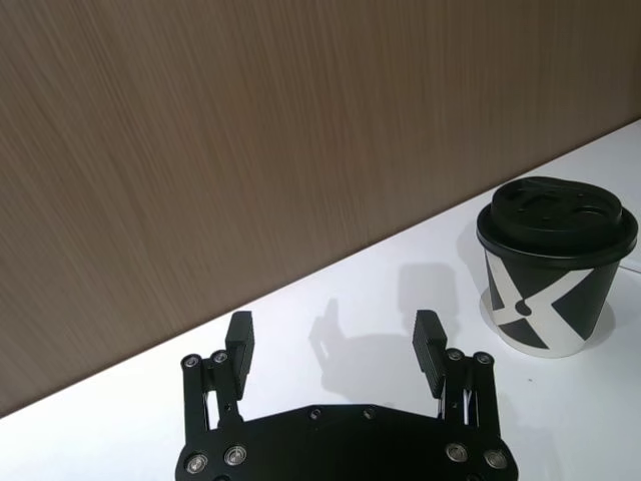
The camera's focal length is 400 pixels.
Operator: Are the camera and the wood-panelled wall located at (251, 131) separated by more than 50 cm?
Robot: Nope
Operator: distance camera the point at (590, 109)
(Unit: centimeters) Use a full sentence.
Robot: The point at (590, 109) lies at roughly 53.6 cm from the camera.
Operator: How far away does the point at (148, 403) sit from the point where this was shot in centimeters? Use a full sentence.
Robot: From where the picture was taken, the point at (148, 403) is about 32.6 cm away.
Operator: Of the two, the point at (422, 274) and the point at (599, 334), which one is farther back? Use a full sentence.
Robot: Of the point at (422, 274) and the point at (599, 334), the one farther from the camera is the point at (422, 274).
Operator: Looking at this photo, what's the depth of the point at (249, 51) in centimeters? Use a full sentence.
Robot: The range from the camera to the point at (249, 51) is 31.6 cm.
